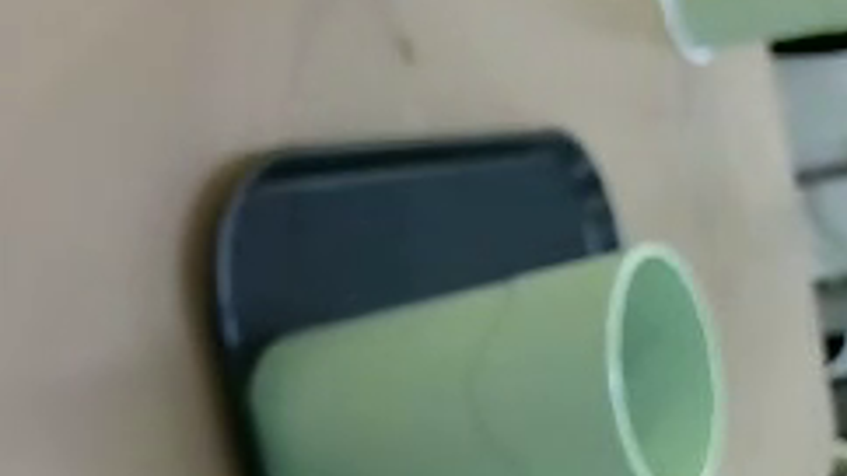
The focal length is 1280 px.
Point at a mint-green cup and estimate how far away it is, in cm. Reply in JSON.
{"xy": [544, 390], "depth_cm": 39.5}
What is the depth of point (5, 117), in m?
0.393
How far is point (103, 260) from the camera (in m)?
0.425
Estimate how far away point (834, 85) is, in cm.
272.5
